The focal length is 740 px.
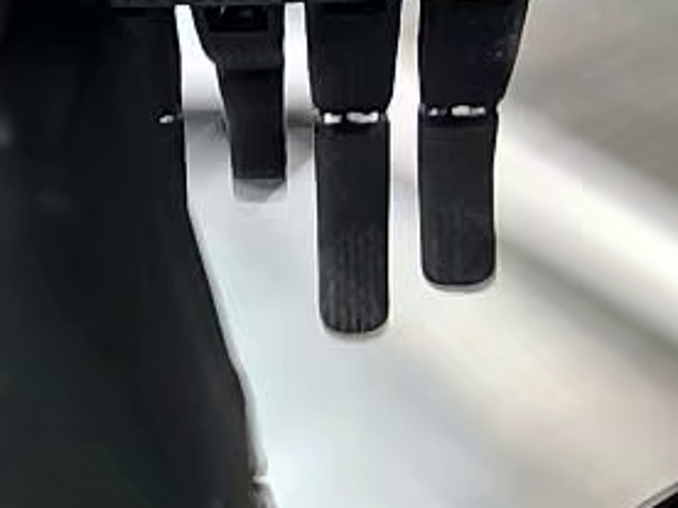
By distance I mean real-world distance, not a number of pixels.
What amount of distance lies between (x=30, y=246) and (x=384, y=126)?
0.107 metres

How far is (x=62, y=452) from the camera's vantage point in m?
0.060

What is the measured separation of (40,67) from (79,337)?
0.021 meters

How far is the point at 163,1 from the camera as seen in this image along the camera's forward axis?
0.253 feet

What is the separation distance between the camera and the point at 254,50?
0.139 m

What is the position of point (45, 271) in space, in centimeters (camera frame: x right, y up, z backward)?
(-2.2, -0.1, -5.3)

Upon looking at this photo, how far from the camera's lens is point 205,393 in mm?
70

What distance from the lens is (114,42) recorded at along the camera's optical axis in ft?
0.191

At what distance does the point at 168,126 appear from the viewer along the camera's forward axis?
68 mm

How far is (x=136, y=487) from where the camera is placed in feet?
0.216

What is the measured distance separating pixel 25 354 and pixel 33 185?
0.044 feet

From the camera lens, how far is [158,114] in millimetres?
67

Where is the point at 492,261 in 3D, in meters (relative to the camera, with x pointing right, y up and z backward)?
(0.032, -0.001, -0.158)

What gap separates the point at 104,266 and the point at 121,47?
0.018 meters

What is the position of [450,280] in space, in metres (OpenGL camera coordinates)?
(0.022, -0.005, -0.151)

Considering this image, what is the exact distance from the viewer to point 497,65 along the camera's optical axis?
0.141 m
